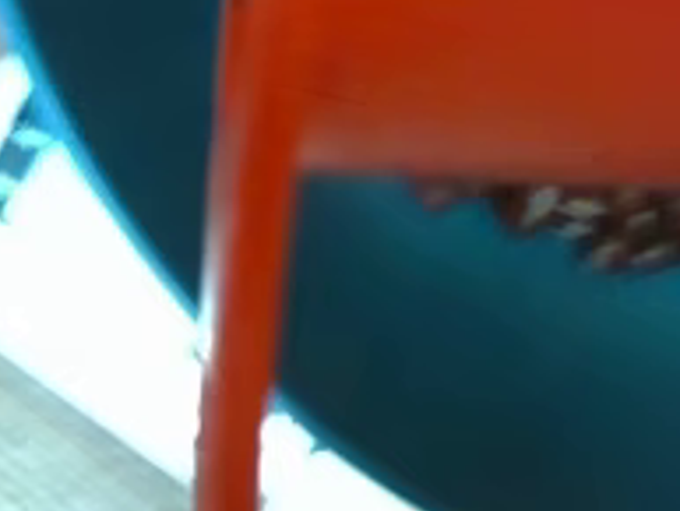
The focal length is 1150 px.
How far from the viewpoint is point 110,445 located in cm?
22.1

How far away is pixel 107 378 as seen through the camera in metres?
0.201

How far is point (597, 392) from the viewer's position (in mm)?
134

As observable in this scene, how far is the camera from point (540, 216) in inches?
6.05

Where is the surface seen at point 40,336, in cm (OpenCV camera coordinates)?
(-5.4, 1.5, 20.1)

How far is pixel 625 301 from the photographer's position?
5.87 inches

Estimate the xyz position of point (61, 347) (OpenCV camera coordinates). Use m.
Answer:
(-0.050, 0.017, 0.201)

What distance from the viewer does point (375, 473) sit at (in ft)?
0.345

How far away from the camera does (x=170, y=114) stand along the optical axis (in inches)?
4.58

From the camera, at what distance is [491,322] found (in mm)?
140

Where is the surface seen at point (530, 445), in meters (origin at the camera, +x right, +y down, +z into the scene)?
(0.020, 0.020, 0.120)

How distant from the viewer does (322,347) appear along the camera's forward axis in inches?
4.61

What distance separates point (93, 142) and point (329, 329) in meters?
0.033
